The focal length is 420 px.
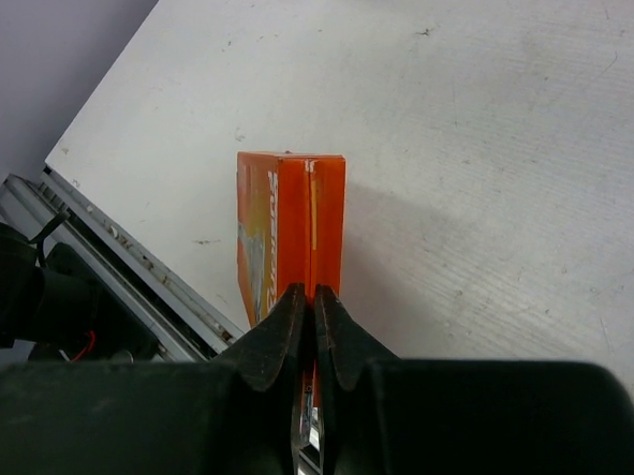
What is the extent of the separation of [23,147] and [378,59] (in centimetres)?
48.4

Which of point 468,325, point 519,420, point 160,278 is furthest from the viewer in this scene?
point 160,278

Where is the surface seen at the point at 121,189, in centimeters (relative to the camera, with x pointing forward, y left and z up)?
(44.9, 21.0, 5.2)

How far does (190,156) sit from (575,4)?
1.133 feet

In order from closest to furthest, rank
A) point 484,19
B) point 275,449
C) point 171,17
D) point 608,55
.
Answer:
point 275,449 < point 608,55 < point 484,19 < point 171,17

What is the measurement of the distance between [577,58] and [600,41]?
18mm

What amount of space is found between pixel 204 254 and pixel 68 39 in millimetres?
389

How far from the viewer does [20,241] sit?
31.8 cm

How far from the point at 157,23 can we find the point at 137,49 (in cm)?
4.4

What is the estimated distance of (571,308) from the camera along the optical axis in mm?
237

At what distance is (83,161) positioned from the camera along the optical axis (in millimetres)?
500

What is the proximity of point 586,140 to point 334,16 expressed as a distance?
0.257m

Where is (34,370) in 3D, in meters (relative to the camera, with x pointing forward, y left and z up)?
(0.033, 0.023, -0.011)

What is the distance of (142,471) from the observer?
0.028 metres

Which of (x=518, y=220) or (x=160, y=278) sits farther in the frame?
(x=160, y=278)

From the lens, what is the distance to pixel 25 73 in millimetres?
516

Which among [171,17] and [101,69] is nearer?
[171,17]

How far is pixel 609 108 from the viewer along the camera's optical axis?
267 mm

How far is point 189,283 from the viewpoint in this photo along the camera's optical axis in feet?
1.187

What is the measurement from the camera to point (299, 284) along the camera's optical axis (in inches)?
5.55

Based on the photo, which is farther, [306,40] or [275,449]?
[306,40]

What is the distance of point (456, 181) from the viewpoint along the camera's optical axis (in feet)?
0.961

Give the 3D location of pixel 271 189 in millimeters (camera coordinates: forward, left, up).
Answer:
(154, 16, 18)
